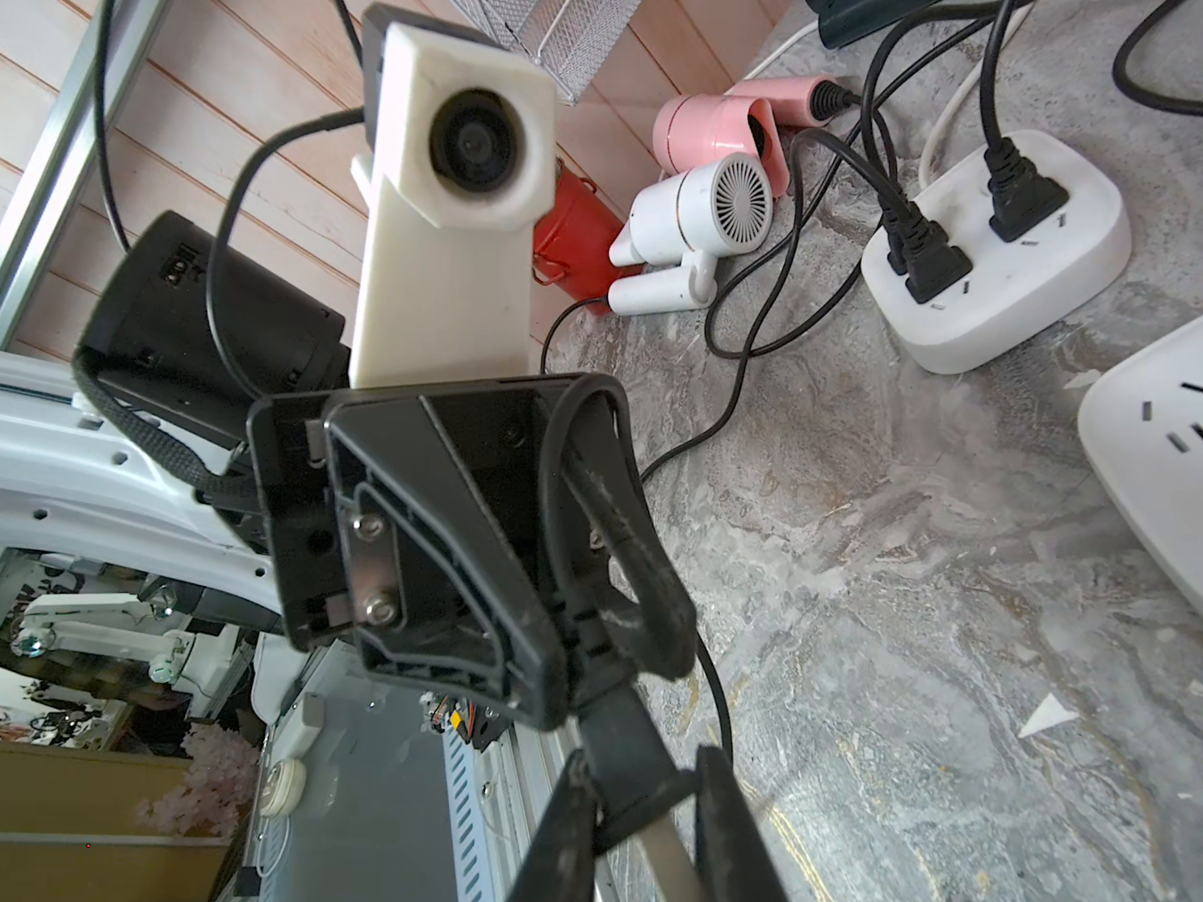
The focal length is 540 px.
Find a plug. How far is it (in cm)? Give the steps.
Position in the image: (1029, 196)
Opposite edges: (986, 150), (1038, 222)
Size in pixels = sqrt((1038 - 986)^2 + (222 - 150)^2) = 89 px
Real size: about 3.8 cm
Depth = focal length * real size / size in pixels = 540 * 3.8 / 89 = 23.1 cm
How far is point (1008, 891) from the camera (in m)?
0.19
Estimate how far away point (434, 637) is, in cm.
12.8
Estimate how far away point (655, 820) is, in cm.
8.1
